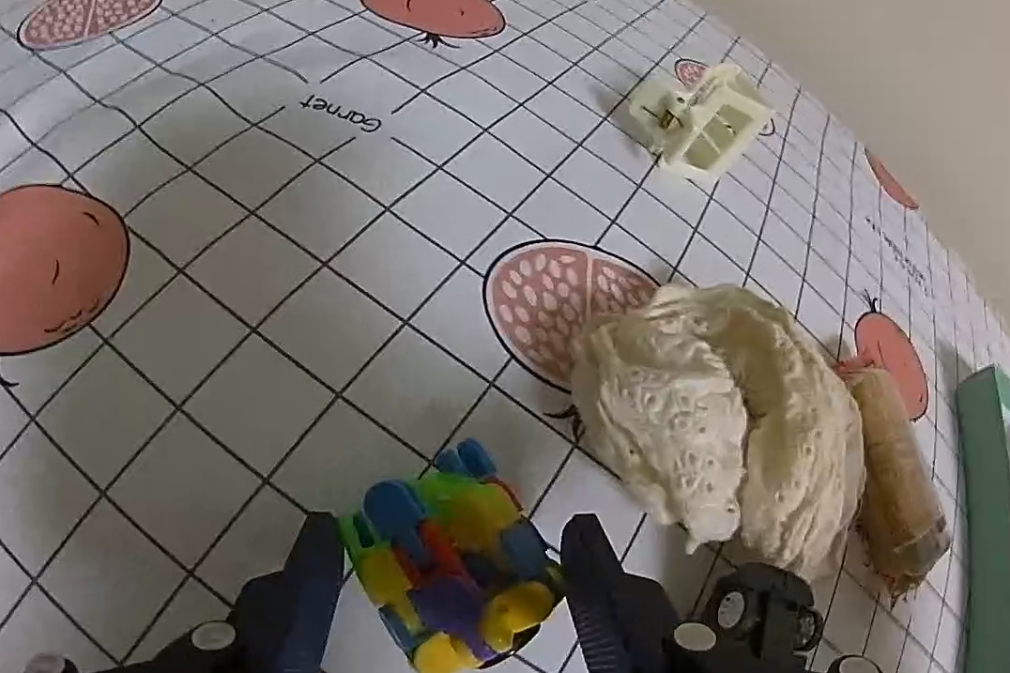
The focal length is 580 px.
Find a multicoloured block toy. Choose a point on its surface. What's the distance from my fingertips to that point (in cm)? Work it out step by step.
Where the fingertips would meet: pixel (446, 534), depth ≈ 13.1 cm
Multicoloured block toy: pixel (457, 573), depth ≈ 10.5 cm
Forward = object depth - fingertip depth = 10.5 - 13.1 = -2.6 cm
Right of the fingertips ≈ 0.2 cm
Down from the fingertips ≈ 0.1 cm
Straight-line distance = √(forward² + right² + down²) = √((-2.6)² + 0.2² + 0.1²) = 2.6 cm
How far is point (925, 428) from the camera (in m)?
0.215
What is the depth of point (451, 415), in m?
0.151
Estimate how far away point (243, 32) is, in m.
0.193
